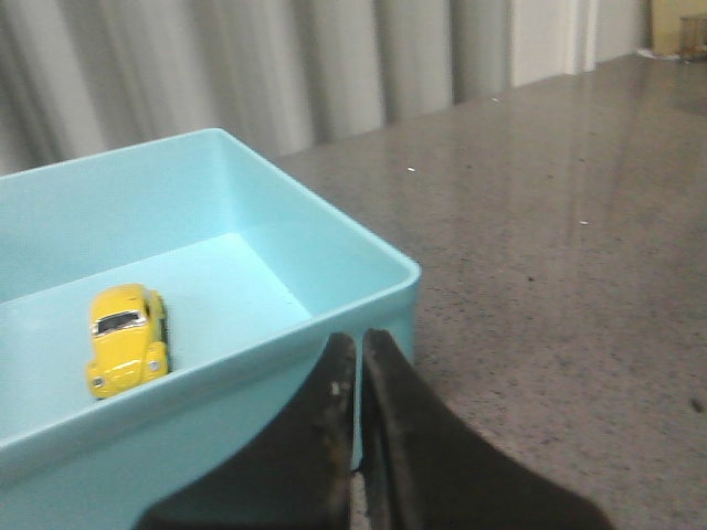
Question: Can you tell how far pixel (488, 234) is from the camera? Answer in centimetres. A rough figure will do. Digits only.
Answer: 47

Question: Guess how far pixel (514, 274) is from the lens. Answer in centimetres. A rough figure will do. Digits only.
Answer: 41

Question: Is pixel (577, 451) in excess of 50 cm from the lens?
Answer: no

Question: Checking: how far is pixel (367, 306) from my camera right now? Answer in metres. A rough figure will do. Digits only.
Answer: 0.22

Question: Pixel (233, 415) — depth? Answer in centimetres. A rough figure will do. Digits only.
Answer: 21

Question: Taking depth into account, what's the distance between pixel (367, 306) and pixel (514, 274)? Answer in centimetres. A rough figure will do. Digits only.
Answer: 22

